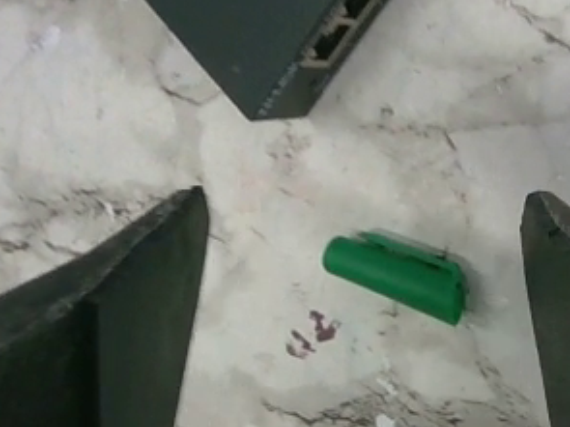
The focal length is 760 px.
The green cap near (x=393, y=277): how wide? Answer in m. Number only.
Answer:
0.017
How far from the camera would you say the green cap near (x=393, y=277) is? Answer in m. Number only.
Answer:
0.201
